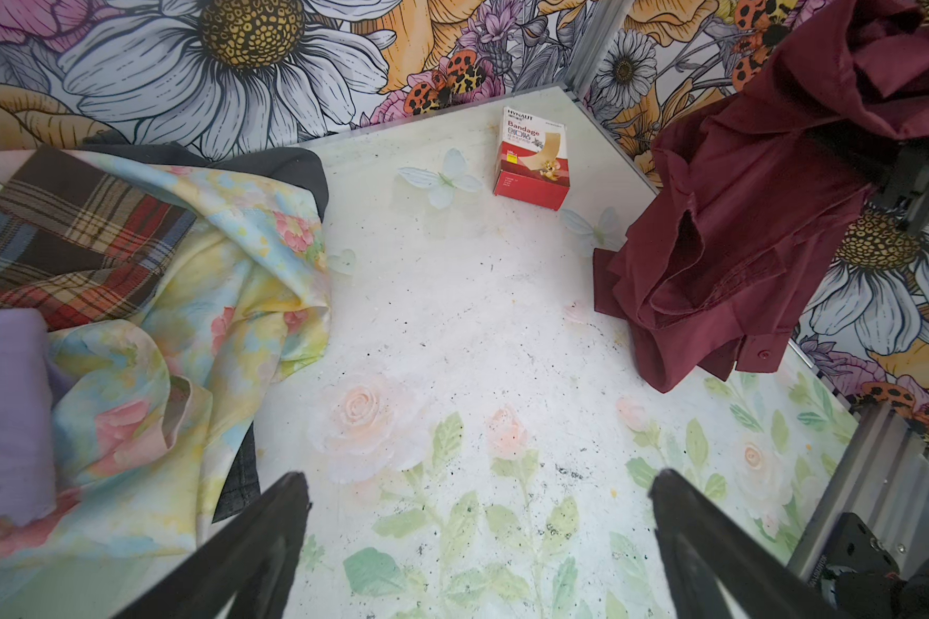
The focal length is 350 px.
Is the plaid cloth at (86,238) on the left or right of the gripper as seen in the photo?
The answer is left.
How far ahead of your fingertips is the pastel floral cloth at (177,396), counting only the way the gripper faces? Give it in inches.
Still 4.2 in.
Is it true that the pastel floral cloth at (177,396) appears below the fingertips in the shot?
No.
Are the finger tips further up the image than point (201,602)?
Yes.
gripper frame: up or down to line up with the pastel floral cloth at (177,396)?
It's down in the gripper's frame.
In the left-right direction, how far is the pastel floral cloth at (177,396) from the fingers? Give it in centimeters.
18.3 cm to the left, roughly.
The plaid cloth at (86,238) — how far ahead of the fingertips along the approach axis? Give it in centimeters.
Approx. 19.5 cm.
